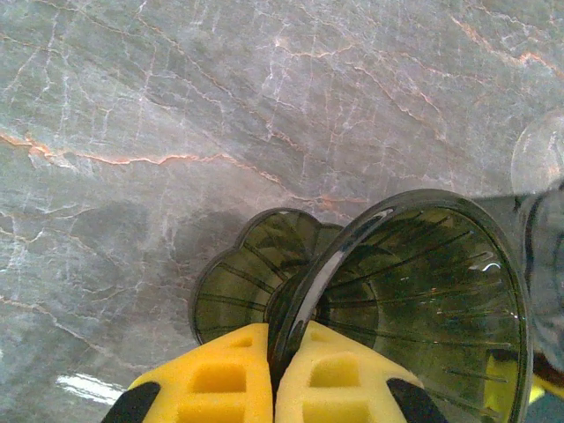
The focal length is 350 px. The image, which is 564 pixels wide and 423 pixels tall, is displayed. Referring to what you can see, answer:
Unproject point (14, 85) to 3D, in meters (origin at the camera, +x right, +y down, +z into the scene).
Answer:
(-0.124, -0.060, 0.161)

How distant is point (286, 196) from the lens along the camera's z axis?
21.8 cm

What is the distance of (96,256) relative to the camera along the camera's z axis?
0.570ft

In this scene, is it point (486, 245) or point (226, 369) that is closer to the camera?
point (226, 369)

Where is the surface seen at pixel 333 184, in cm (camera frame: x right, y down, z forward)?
(3.8, -1.9, 23.3)

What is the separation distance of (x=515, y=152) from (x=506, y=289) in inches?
10.14

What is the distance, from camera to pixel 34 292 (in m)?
0.16

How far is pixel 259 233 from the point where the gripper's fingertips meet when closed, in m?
0.06

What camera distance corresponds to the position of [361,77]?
246mm

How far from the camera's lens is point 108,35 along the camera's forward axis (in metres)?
0.18

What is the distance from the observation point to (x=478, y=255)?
118 mm

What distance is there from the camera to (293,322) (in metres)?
0.07

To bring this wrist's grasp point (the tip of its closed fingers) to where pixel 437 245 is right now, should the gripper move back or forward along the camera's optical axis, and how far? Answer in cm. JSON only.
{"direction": "forward", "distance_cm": 2.9}

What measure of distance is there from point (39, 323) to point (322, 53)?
0.23 metres

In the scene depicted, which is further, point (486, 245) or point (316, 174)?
point (316, 174)

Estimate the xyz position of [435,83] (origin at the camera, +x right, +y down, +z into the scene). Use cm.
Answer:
(12.7, -10.4, 27.6)

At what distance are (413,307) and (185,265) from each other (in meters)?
0.12

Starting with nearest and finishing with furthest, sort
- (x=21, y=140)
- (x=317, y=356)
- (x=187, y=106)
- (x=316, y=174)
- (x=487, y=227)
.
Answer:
(x=317, y=356) → (x=487, y=227) → (x=21, y=140) → (x=187, y=106) → (x=316, y=174)

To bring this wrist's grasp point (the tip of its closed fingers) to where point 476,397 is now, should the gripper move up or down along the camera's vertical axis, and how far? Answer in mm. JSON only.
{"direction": "down", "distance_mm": 33}

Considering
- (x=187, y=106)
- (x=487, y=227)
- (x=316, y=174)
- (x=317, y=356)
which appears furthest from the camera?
(x=316, y=174)

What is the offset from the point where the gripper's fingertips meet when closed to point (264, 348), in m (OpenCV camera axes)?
(-0.004, -0.005, -0.018)

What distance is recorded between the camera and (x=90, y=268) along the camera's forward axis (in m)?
0.17

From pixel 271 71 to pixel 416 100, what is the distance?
122mm

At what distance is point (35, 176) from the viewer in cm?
16.4

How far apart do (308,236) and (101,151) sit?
4.51 inches

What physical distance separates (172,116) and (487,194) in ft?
0.87

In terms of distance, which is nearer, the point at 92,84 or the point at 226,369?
the point at 226,369
